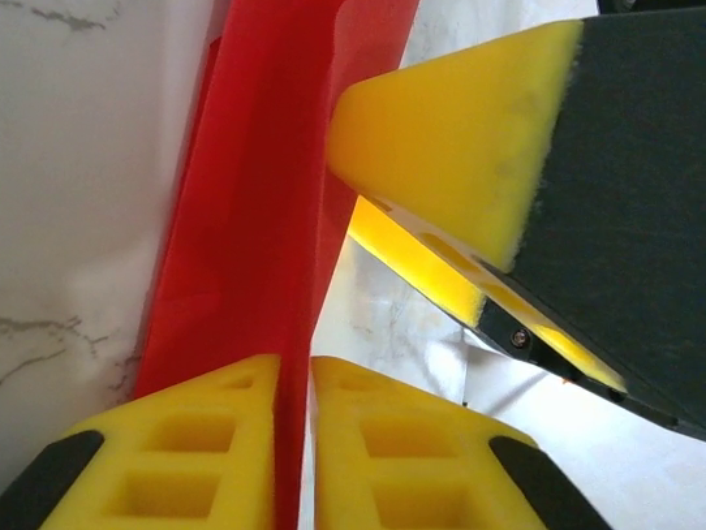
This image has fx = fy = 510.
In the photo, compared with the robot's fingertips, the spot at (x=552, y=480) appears lower.
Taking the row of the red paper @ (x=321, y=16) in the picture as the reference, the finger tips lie below it.
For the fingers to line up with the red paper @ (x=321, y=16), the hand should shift 0.2 in to the right.
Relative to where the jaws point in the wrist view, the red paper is 2.3 in up.
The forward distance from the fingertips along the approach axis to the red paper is 2.0 in.
